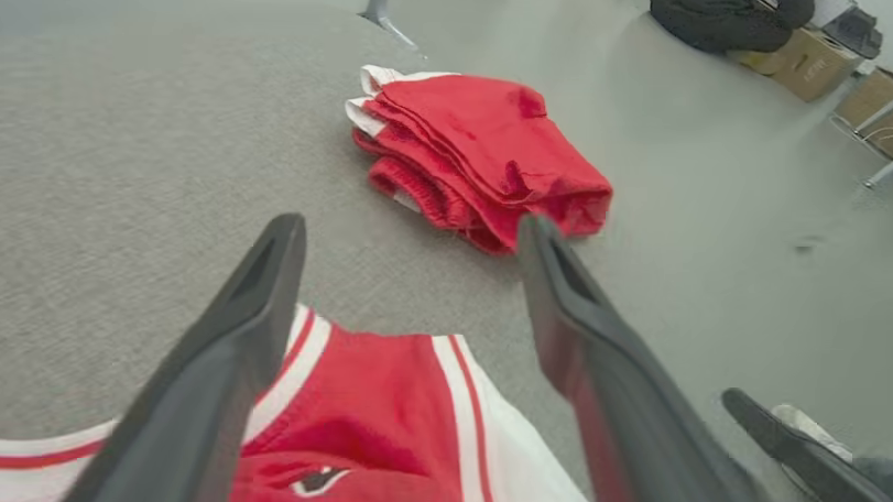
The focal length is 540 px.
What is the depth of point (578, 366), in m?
0.080
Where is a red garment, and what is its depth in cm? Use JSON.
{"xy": [469, 146], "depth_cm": 30.7}
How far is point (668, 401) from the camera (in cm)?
7.0
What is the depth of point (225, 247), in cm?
25.0
